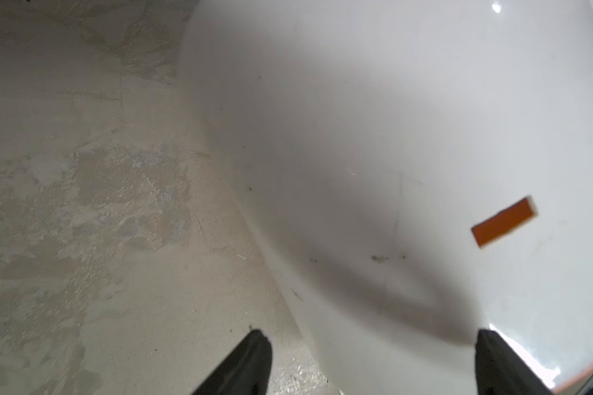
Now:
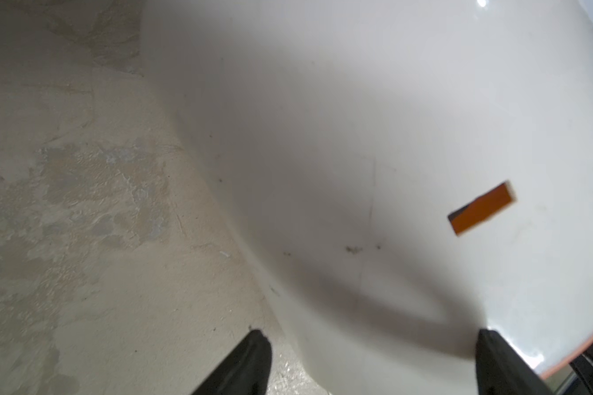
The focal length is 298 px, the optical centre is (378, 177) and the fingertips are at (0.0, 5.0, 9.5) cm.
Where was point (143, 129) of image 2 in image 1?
[168, 135]
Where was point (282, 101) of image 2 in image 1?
[318, 118]
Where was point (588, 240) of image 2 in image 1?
out of view
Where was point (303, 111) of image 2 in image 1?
[337, 128]
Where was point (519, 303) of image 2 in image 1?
[539, 315]
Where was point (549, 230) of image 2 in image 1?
[569, 244]
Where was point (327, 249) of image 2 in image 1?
[353, 256]
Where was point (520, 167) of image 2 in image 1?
[540, 180]
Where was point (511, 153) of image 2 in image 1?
[530, 164]
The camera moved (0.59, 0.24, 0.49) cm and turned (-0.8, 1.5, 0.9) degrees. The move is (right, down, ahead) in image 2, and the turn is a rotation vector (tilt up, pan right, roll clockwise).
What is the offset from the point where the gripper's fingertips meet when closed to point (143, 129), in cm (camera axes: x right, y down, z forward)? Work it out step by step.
Same point in image 1: (168, 135)
Lens distortion: small
With the camera's turn undone = (168, 135) rotated by (0.8, -1.5, -0.9) degrees = (155, 133)
Disparity in x = 155 - 143 = 12 px
Pixels from centre = 155 - 378 = -223 px
Depth = (focal length * move right - pixels from centre * move ahead) / disparity = (298 * 0.59 - (-223) * 0.49) / 12 = (175.82 - (-109.27)) / 12 = 285.09 / 12 = 23.8 cm
Right of the camera ≈ -18.7 cm
Down from the camera ≈ -3.5 cm
From the fingertips = (right, down, depth) - fingertips = (-18.7, -3.5, 23.8) - (0.0, 5.0, 9.5) = (-18.7, -8.5, 14.3) cm
Would the fingertips close on that exact spot? no
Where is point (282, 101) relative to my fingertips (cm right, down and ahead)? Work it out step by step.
Same point in image 1: (318, 118)
Lens distortion: small
With the camera's turn undone = (318, 118) rotated by (0.8, -1.5, -0.9) degrees = (309, 114)
Disparity in x = 309 - 282 = 27 px
Pixels from centre = 309 - 378 = -69 px
Depth = (focal length * move right - pixels from centre * move ahead) / disparity = (298 * 0.59 - (-69) * 0.49) / 27 = (175.82 - (-33.81)) / 27 = 209.63 / 27 = 7.8 cm
Right of the camera ≈ -2.5 cm
Down from the camera ≈ -1.8 cm
From the fingertips = (right, down, depth) - fingertips = (-2.5, -1.8, 7.8) - (0.0, 5.0, 9.5) = (-2.5, -6.8, -1.7) cm
Would the fingertips close on that exact spot? no
